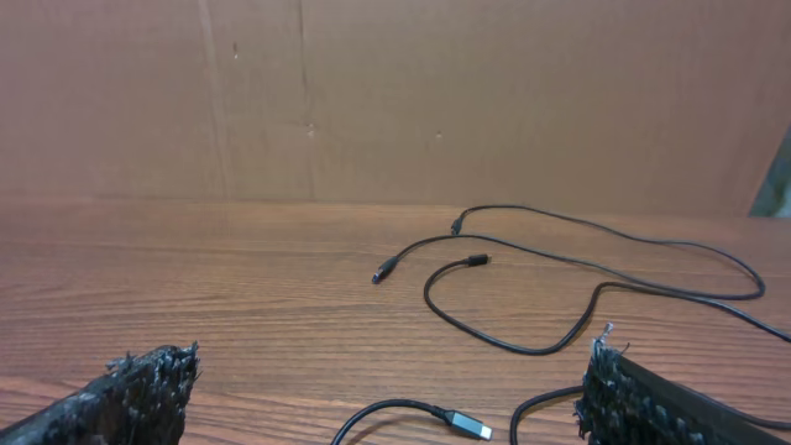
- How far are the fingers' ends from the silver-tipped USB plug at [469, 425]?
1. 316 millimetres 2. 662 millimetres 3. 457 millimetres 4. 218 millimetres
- 4. 218 millimetres
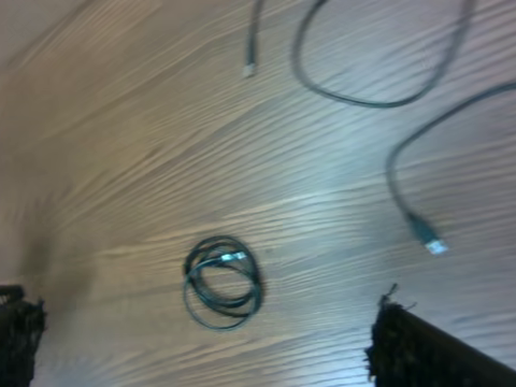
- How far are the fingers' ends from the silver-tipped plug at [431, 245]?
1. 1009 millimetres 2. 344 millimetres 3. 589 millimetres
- 2. 344 millimetres
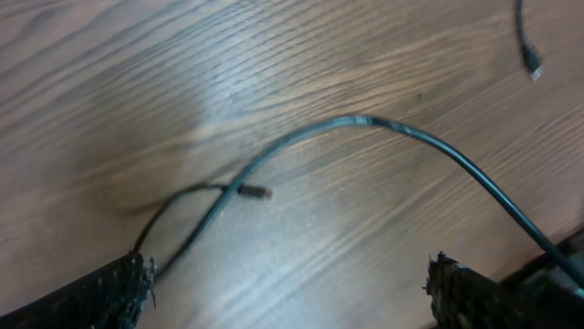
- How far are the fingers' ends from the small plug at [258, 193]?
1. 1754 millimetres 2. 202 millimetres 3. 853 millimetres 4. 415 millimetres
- 2. 202 millimetres
